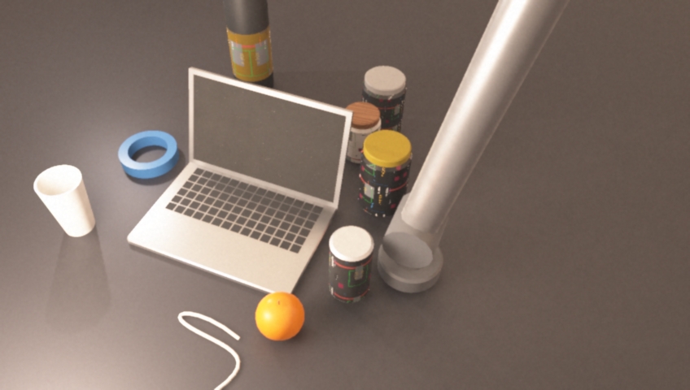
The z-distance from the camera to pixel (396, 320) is 89.0 centimeters.
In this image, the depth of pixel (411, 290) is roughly 91.6 centimeters.
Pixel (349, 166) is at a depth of 111.8 centimeters.
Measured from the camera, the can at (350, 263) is 82.5 centimeters away.
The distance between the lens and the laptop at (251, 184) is 106.3 centimeters.
